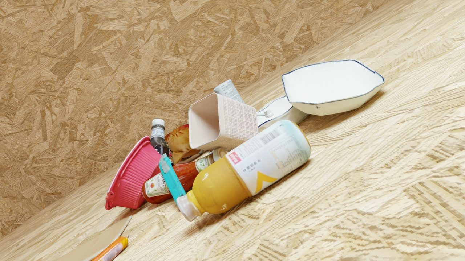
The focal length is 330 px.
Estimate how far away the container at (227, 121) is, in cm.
64.3
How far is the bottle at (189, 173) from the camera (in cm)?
66.4
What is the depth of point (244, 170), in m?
0.42
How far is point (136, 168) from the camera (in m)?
0.75
